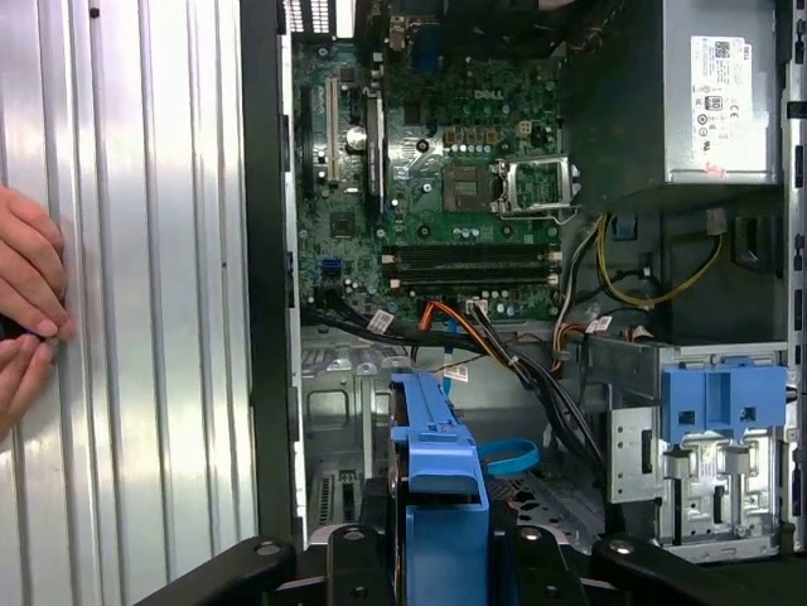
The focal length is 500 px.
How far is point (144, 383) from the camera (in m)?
0.44
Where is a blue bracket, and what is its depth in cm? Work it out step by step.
Pixel: (447, 530)
Endpoints: (410, 492), (483, 485)
Span in the image = √((483 - 410)² + (492 - 485)²) = 73 px
Physical span ≈ 1.9 cm
Distance = focal length × physical span / span in the image = 500 × 1.9 / 73 = 13.0 cm
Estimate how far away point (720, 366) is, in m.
0.32
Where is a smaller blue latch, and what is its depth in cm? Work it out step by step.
Pixel: (735, 397)
Endpoints: (720, 364), (727, 436)
Span in the image = √((727 - 720)² + (436 - 364)²) = 72 px
Physical span ≈ 4.7 cm
Distance = focal length × physical span / span in the image = 500 × 4.7 / 72 = 32.6 cm
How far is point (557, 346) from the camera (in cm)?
43.8
